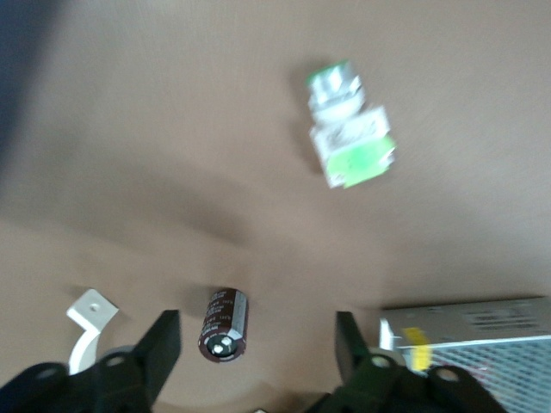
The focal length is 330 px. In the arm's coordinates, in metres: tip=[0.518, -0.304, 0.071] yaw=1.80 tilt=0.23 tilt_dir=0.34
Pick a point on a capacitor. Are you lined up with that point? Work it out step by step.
Capacitor: at (224, 325)
Spot straight below the gripper: (260, 265)
Gap right in the picture ≈ -0.022 m
Gap up in the picture ≈ -0.020 m
Picture right, in the arm's axes = (cos(yaw), sin(yaw)) = (cos(1.80), sin(1.80)) = (-0.227, 0.974)
Picture up, in the arm's axes = (-sin(yaw), cos(yaw)) = (-0.974, -0.227)
Move = gap right × picture right + gap up × picture up = -0.022 × (-0.227, 0.974) + (-0.020) × (-0.974, -0.227) = (0.024, -0.017) m
New position = tip + move = (0.518, -0.304) + (0.024, -0.017) = (0.542, -0.321) m
Distance to move = √(0.024² + (-0.017)²) = 0.029 m
Lined up (within 0.02 m)? 0.029 ≥ 0.02, so no
